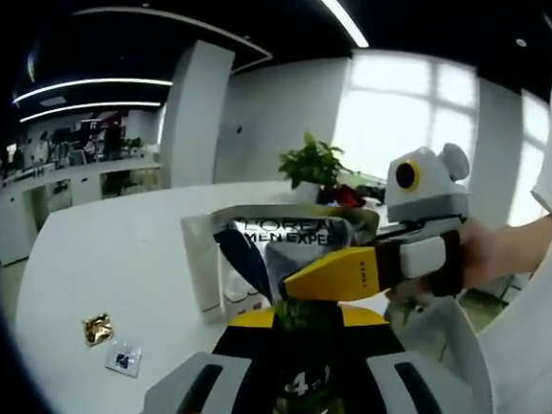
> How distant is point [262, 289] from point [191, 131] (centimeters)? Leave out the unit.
285.3
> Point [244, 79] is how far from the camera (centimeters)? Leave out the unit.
307.1
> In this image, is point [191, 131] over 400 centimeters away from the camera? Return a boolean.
false
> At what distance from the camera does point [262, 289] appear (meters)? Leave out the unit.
0.114
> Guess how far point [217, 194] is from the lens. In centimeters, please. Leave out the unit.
108.6
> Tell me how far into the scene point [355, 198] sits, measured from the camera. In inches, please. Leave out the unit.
40.5
